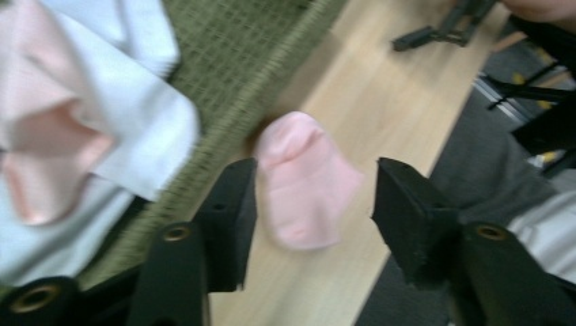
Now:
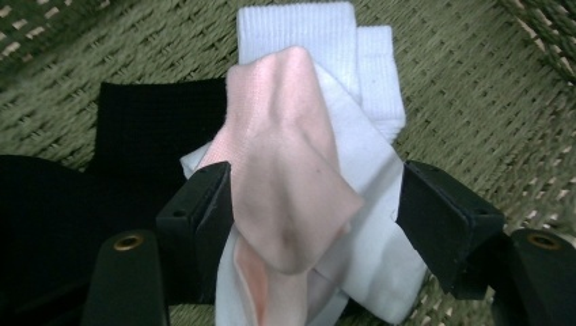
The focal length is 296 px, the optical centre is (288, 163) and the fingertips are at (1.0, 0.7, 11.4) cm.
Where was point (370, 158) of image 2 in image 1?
[134, 85]
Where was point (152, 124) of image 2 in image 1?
out of view
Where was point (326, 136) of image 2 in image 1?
[63, 60]
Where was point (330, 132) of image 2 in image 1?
[76, 61]
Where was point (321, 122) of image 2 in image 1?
[53, 49]
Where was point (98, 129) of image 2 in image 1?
out of view
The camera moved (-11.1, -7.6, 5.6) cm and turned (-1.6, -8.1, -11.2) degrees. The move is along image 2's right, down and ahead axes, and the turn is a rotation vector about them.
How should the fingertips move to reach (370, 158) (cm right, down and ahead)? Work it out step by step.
In image 1: (134, 85)
Lens distortion: small
Without the rotation = (134, 85) rotated by (1.6, 8.1, 11.2) degrees = (200, 58)
Disparity in x = 200 - 370 = -170 px
Pixels from centre = 200 - 288 = -88 px
Depth = (focal length × move right - pixels from centre × move ahead) / disparity = (296 × (-11.1) - (-88) × 5.6) / (-170) = (-3285.6 - (-492.8)) / (-170) = -2792.8 / (-170) = 16.4 cm
Right of the camera = (x - centre x) × depth / focal length = (370 - 288) × 16.4 / 296 = 4.5 cm
Down from the camera = (y - centre y) × depth / focal length = (158 - 163) × 16.4 / 296 = -0.3 cm
From the fingertips = (right, down, depth) - fingertips = (4.5, -0.3, 16.4) - (1.0, 0.7, 11.4) = (3.5, -1.0, 5.0) cm
Is that point where the fingertips would close? no
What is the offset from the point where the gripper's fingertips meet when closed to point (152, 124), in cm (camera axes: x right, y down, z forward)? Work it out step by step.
In image 1: out of view, so can't triangulate
Estimated depth ≈ 15.9 cm
Right of the camera = (x - centre x) × depth / focal length = (152 - 288) × 15.9 / 296 = -7.3 cm
Down from the camera = (y - centre y) × depth / focal length = (124 - 163) × 15.9 / 296 = -2.1 cm
From the fingertips = (right, down, depth) - fingertips = (-7.3, -2.1, 15.9) - (1.0, 0.7, 11.4) = (-8.3, -2.8, 4.5) cm
Is that point where the fingertips would close? no
